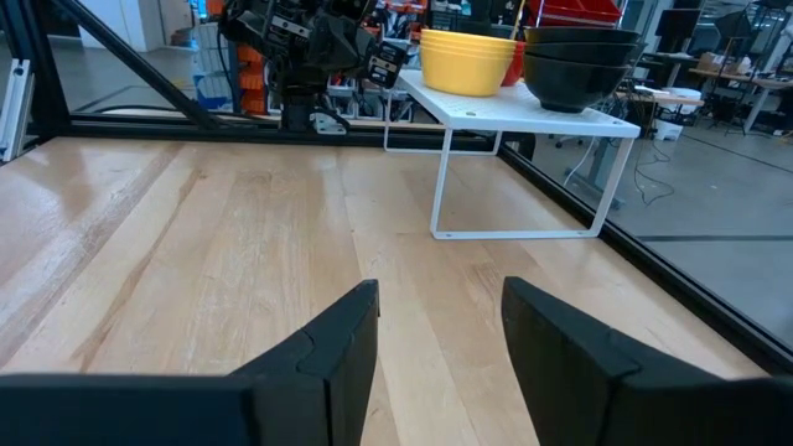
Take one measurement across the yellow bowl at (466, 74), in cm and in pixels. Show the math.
Physical span ≈ 9.6 cm
Edges: (423, 68), (502, 78)
Span in pixels = √((502 − 423)² + (78 − 68)²) = 80 px
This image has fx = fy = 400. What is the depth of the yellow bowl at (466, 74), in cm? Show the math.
Distance from the camera = focal length × physical span / span in pixels = 400 × 9.6 / 80 = 48.0 cm
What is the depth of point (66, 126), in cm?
61.0
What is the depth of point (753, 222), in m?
2.67
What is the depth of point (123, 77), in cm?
348.1
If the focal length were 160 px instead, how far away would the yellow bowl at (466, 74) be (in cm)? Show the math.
Distance from the camera = focal length × physical span / span in pixels = 160 × 9.6 / 80 = 19.2 cm
